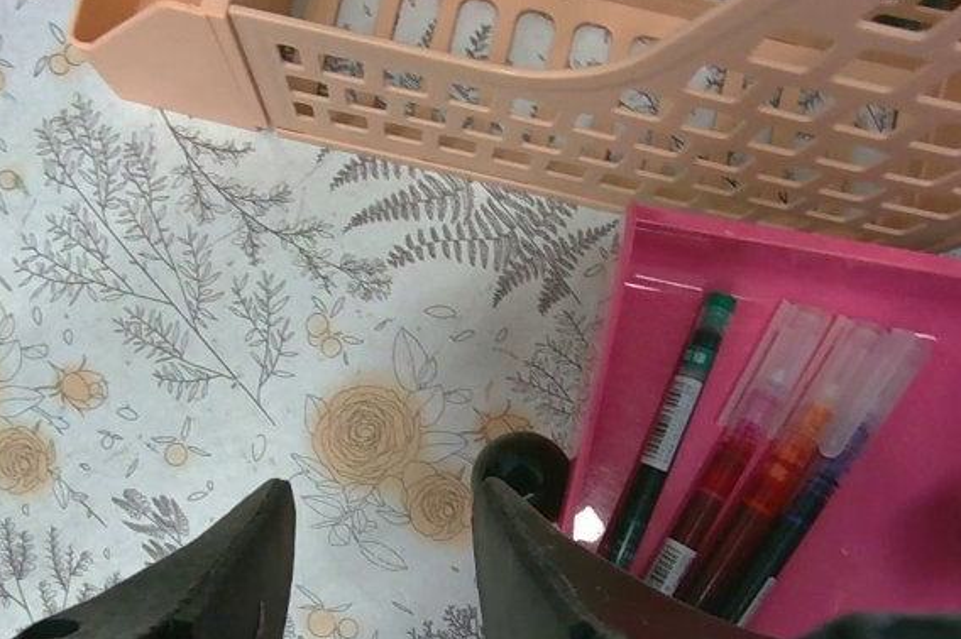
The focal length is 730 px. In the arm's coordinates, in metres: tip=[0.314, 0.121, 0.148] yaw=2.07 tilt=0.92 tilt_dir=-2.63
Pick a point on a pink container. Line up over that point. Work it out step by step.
Pink container: pixel (955, 531)
Going straight down, the gripper lands at: (389, 466)
Error right in the picture ≈ 0.174 m
Error up in the picture ≈ -0.017 m
Picture right, in the arm's axes = (cos(yaw), sin(yaw)) = (cos(2.07), sin(2.07)) = (-0.479, 0.878)
Picture up, in the arm's axes = (-sin(yaw), cos(yaw)) = (-0.878, -0.479)
Move = error right · picture right + error up · picture up = 0.174 · (-0.479, 0.878) + (-0.017) · (-0.878, -0.479) = (-0.068, 0.161) m
New position = tip + move = (0.314, 0.121) + (-0.068, 0.161) = (0.246, 0.282) m
Distance to move = √((-0.068)² + 0.161²) = 0.175 m
Already lined up (within 0.02 m)? 0.175 ≥ 0.02, so no
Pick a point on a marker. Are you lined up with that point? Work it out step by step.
Marker: pixel (620, 541)
Going straight down, the gripper lands at: (389, 466)
Error right in the picture ≈ 0.073 m
Error up in the picture ≈ -0.021 m
Picture right, in the arm's axes = (cos(yaw), sin(yaw)) = (cos(2.07), sin(2.07)) = (-0.479, 0.878)
Picture up, in the arm's axes = (-sin(yaw), cos(yaw)) = (-0.878, -0.479)
Move = error right · picture right + error up · picture up = 0.073 · (-0.479, 0.878) + (-0.021) · (-0.878, -0.479) = (-0.017, 0.074) m
New position = tip + move = (0.314, 0.121) + (-0.017, 0.074) = (0.297, 0.195) m
Distance to move = √((-0.017)² + 0.074²) = 0.076 m
Lined up (within 0.02 m)? 0.076 ≥ 0.02, so no
